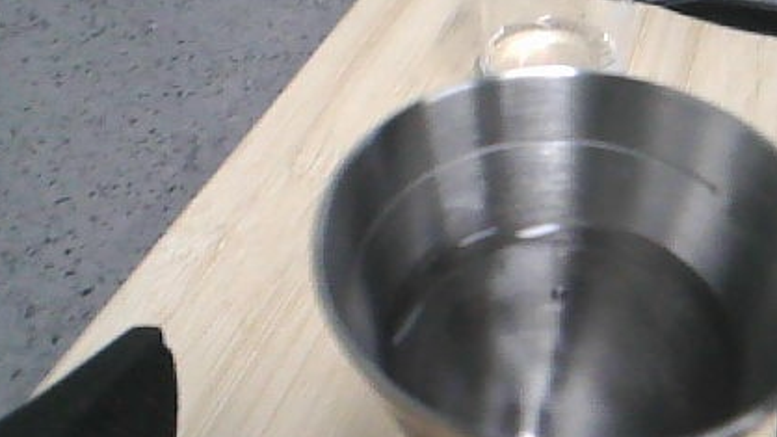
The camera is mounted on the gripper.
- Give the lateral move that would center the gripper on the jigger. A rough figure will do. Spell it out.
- right: one centimetre
